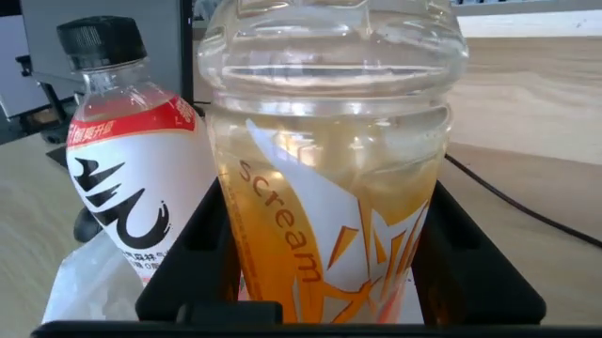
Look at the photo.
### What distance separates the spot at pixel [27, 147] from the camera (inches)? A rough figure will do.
Roughly 20 in from the viewpoint.

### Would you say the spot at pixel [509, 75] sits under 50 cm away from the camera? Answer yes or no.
yes

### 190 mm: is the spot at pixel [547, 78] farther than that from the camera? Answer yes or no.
yes

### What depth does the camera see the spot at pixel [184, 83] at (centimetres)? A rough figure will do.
Roughly 29 cm.

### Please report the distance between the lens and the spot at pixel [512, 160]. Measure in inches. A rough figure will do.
It's roughly 13 in from the lens.

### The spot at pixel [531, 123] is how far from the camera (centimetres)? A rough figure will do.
Roughly 32 cm from the viewpoint.

